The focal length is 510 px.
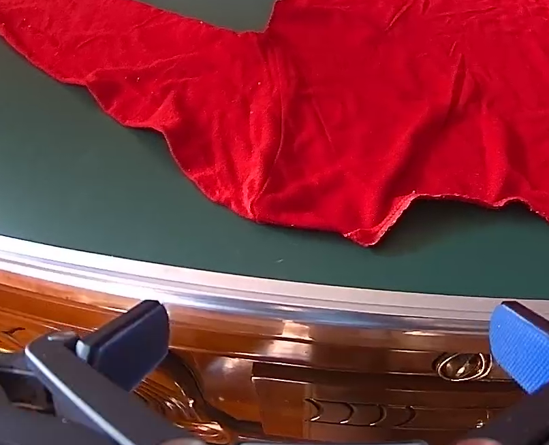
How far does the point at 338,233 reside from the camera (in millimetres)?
286

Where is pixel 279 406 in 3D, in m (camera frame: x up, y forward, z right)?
(-0.112, 0.296, 0.001)

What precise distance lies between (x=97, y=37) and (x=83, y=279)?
253 mm

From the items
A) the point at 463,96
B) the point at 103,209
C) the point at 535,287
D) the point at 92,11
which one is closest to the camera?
the point at 535,287

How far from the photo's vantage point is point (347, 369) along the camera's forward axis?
26.8cm

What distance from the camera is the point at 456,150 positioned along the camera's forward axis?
0.33m

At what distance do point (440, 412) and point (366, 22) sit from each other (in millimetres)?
331

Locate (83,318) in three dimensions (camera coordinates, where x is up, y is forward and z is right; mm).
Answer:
(-58, 284, -114)

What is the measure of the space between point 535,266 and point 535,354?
7.59 inches

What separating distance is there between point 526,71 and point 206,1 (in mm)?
311

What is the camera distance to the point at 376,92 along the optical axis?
0.36 meters

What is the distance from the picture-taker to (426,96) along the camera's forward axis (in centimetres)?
36.2

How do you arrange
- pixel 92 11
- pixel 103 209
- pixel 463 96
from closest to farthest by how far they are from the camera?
pixel 103 209 < pixel 463 96 < pixel 92 11

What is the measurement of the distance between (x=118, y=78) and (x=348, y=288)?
9.70 inches

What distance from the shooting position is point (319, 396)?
0.929 ft

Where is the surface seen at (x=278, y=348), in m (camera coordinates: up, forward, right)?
(-0.068, 0.266, 0.002)

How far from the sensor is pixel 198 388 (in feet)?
0.98

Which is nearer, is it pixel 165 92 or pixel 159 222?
pixel 159 222

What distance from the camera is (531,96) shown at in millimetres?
364

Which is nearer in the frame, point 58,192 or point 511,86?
point 58,192

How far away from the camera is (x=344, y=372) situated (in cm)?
26.9

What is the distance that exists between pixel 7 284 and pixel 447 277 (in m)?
0.26

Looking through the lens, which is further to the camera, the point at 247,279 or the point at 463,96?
the point at 463,96
